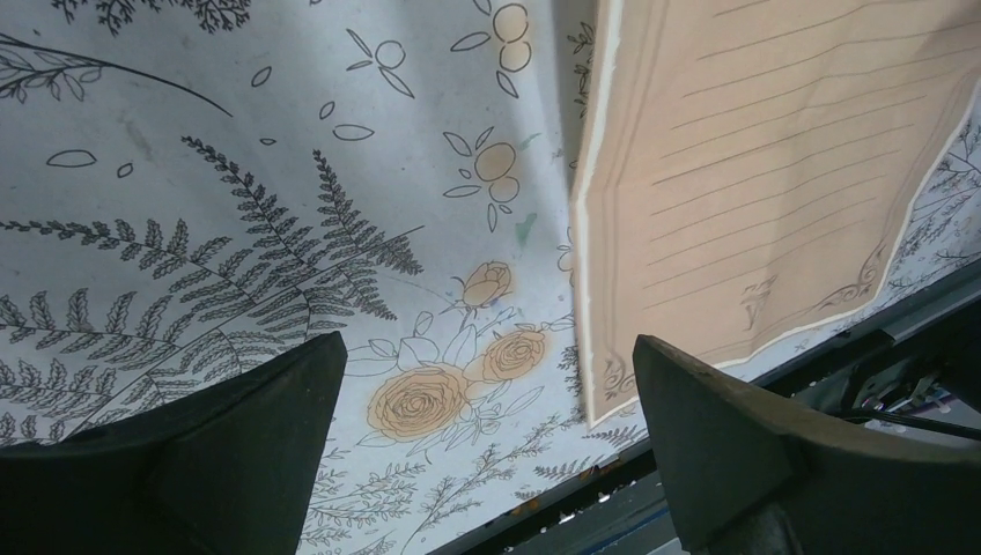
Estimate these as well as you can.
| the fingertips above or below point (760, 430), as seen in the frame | above |
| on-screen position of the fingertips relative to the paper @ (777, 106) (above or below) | below |
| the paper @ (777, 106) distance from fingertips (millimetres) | 133 |
